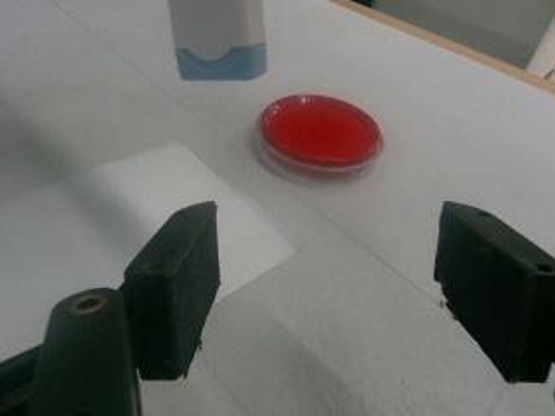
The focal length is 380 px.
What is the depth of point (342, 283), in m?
0.169
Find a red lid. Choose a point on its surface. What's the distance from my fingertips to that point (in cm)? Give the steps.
Where the fingertips would meet: pixel (323, 236), depth ~ 11.2 cm
Red lid: pixel (316, 129), depth ~ 23.4 cm
Ahead = object depth - fingertip depth = 23.4 - 11.2 = 12.2 cm
Right of the fingertips ~ 0.5 cm
Down from the fingertips ~ -5.8 cm
Straight-line distance = sqrt(ahead**2 + right**2 + down**2) = sqrt(12.2**2 + 0.5**2 + (-5.8)**2) = 13.5 cm
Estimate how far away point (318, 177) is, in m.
0.217
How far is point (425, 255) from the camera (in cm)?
18.8
